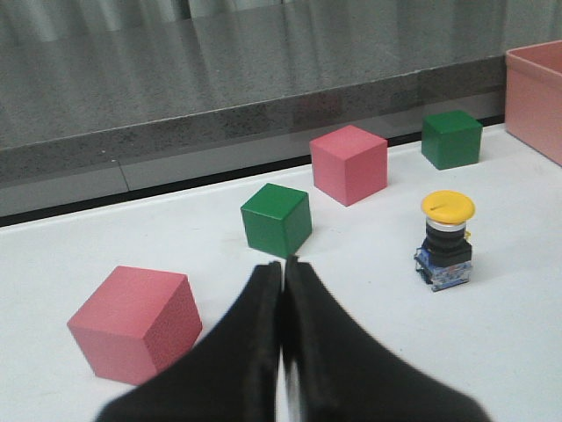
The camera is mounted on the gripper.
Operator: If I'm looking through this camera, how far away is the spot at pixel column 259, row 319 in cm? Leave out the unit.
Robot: 8.7
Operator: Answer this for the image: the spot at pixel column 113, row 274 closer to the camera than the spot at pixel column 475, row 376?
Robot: no
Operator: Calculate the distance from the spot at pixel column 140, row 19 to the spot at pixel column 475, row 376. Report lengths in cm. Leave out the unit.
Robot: 104.7
